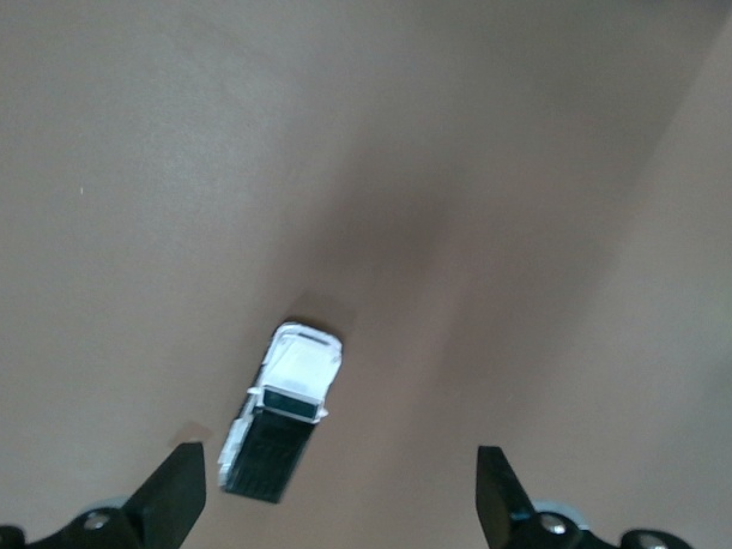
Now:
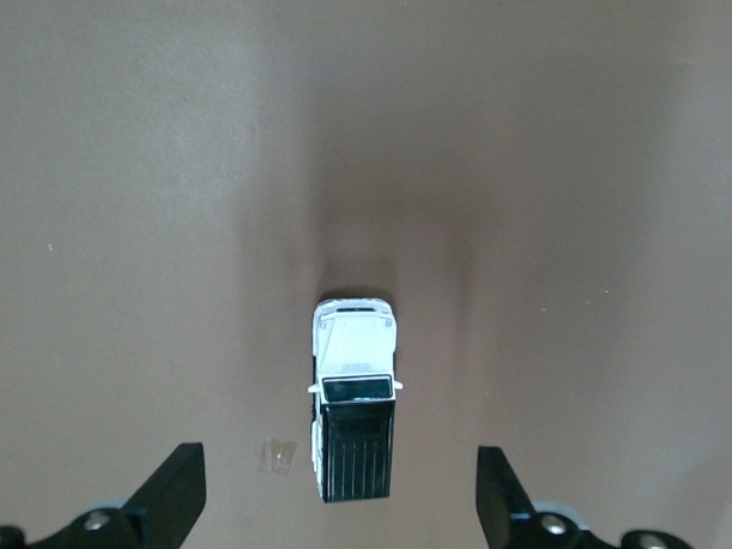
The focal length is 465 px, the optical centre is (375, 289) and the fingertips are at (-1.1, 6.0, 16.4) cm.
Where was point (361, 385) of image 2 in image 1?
[293, 402]
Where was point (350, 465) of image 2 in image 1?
[257, 466]
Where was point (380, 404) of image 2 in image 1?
[303, 423]
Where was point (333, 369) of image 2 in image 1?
[276, 380]
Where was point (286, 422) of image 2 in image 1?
[213, 411]
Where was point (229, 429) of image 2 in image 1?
[157, 403]
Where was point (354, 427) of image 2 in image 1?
[275, 434]
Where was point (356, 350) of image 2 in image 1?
[301, 372]
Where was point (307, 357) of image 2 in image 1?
[256, 363]
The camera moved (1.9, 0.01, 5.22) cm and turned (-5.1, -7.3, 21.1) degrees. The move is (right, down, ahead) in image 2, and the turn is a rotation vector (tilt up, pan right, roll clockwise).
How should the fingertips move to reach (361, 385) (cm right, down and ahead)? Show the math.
Match in image 1: (293, 402)
Lens distortion: small
Without the rotation = (293, 402) rotated by (5.1, 7.3, -21.1) degrees = (390, 370)
Shift in x = 390 - 361 = 29 px
Pixels from centre = 390 - 375 = 15 px
Depth = (focal length * move right - pixels from centre * move ahead) / shift = (465 * 1.9 - 15 * 5.22) / 29 = (883.5 - 78.3) / 29 = 805.2 / 29 = 27.8 cm
Right of the camera = (x - centre x) * depth / focal length = (361 - 375) * 27.8 / 465 = -0.8 cm
Down from the camera = (y - centre y) * depth / focal length = (385 - 289) * 27.8 / 465 = 5.7 cm
Offset = (right, down, depth) - fingertips = (-0.8, 5.7, 27.8) - (-1.1, 6.0, 16.4) = (0.3, -0.3, 11.4) cm
Is that point where the fingertips would close? no
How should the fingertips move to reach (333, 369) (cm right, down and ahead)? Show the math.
Match in image 1: (276, 380)
Lens distortion: small
Without the rotation = (276, 380) rotated by (5.1, 7.3, -21.1) degrees = (367, 355)
Shift in x = 367 - 333 = 34 px
Pixels from centre = 367 - 375 = -8 px
Depth = (focal length * move right - pixels from centre * move ahead) / shift = (465 * 1.9 - (-8) * 5.22) / 34 = (883.5 - (-41.76)) / 34 = 925.26 / 34 = 27.2 cm
Right of the camera = (x - centre x) * depth / focal length = (333 - 375) * 27.2 / 465 = -2.5 cm
Down from the camera = (y - centre y) * depth / focal length = (369 - 289) * 27.2 / 465 = 4.7 cm
Offset = (right, down, depth) - fingertips = (-2.5, 4.7, 27.2) - (-1.1, 6.0, 16.4) = (-1.4, -1.3, 10.8) cm
Is that point where the fingertips would close? no
